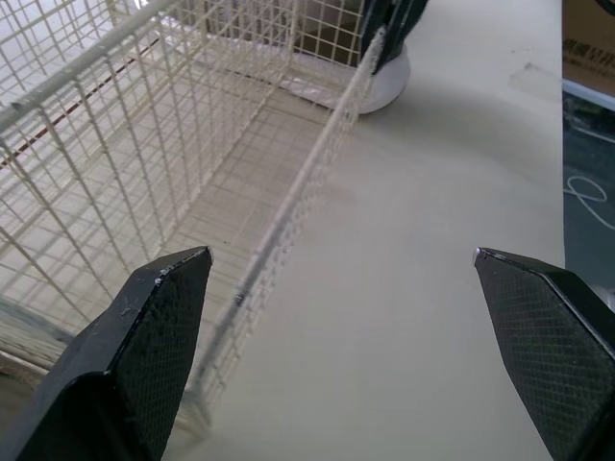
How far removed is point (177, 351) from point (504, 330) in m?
0.072

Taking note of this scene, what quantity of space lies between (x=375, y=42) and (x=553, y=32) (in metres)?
0.417

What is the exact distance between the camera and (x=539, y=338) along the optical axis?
7.2 cm

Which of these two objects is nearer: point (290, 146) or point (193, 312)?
point (193, 312)

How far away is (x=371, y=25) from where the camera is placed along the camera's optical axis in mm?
233

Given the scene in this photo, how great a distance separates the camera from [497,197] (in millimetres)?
296

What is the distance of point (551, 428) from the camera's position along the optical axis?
0.069 meters

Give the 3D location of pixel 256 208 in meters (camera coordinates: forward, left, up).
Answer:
(0.258, 0.038, 0.015)

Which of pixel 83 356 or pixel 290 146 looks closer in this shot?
pixel 83 356

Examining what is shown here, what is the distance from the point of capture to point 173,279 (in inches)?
2.92

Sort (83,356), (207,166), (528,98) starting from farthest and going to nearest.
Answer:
1. (528,98)
2. (207,166)
3. (83,356)

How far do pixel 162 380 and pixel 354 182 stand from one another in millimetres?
232

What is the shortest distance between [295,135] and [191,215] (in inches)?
4.34

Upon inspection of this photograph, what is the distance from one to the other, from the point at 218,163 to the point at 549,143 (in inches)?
11.81

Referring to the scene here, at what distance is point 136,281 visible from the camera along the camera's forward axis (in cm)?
7.1

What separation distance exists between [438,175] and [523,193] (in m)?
0.071

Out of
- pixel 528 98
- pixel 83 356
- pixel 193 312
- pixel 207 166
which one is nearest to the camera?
pixel 83 356

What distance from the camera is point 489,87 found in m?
0.389

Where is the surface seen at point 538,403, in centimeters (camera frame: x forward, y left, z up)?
(7.3, -4.4, -3.4)

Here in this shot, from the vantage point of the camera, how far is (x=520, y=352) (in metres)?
0.079

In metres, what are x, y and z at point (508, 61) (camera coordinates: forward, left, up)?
(0.429, -0.225, 0.194)

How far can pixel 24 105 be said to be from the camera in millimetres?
102

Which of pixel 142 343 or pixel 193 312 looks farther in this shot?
pixel 193 312
